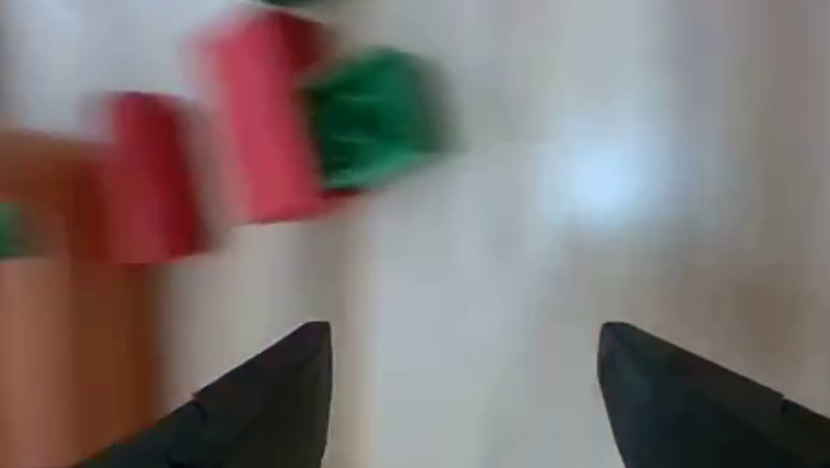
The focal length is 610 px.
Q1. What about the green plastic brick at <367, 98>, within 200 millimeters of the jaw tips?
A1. yes

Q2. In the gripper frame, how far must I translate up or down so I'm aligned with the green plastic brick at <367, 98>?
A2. up by 35 millimeters

